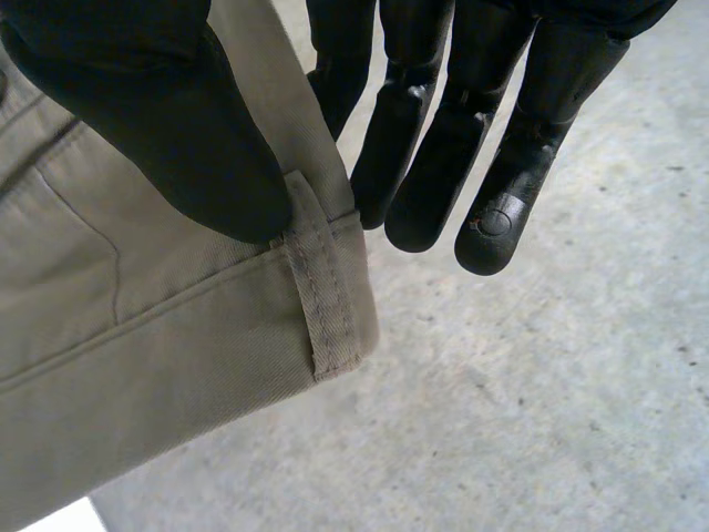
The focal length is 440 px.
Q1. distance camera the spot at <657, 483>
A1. Around 60.1cm.

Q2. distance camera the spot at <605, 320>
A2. Around 66.7cm.

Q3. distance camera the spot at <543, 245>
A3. Around 70.9cm.

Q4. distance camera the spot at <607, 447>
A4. Around 61.9cm.

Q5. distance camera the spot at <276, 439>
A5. Around 65.6cm.

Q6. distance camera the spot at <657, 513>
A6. Around 59.1cm.

